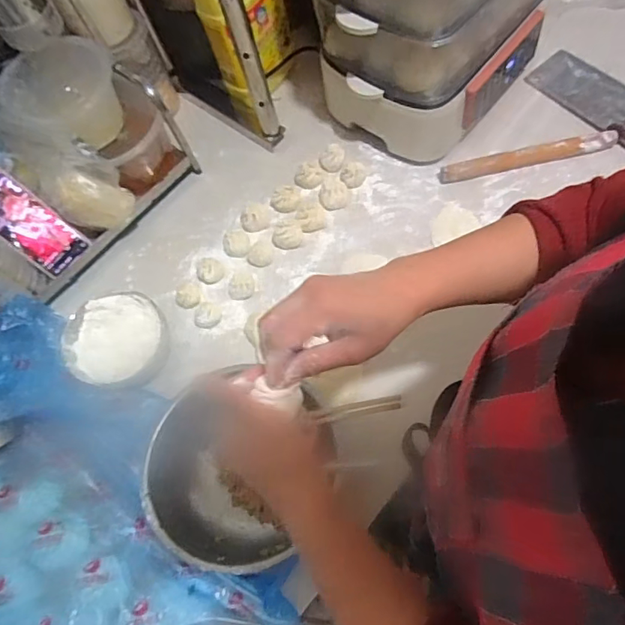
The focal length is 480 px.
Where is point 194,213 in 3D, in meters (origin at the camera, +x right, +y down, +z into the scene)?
(-0.188, -0.157, 0.858)

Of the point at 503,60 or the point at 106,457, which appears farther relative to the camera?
the point at 503,60

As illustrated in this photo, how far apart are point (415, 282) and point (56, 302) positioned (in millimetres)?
611

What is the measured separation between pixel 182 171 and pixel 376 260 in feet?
1.158

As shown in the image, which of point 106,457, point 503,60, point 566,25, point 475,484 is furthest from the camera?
point 566,25

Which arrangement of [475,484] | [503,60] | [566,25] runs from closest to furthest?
1. [475,484]
2. [503,60]
3. [566,25]

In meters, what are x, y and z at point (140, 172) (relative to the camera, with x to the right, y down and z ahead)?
(-0.268, -0.219, 0.852)

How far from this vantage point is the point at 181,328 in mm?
737

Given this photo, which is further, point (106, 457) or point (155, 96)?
point (155, 96)

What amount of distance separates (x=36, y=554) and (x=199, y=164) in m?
0.634

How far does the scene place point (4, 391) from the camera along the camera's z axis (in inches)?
26.17

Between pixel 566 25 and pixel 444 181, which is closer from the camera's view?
pixel 444 181

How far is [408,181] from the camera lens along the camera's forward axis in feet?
2.625

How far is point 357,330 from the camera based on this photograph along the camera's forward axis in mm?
332

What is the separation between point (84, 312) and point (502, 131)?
0.702 meters

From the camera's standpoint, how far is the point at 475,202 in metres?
0.764

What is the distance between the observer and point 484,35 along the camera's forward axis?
0.736 meters

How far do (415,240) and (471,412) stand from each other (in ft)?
1.734

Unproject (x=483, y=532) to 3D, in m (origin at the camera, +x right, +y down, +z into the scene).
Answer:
(0.088, 0.113, 0.223)

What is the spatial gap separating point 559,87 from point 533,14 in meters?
0.125

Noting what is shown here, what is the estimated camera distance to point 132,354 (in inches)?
28.53

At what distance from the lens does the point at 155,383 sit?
2.334 ft

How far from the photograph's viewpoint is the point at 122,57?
32.78 inches
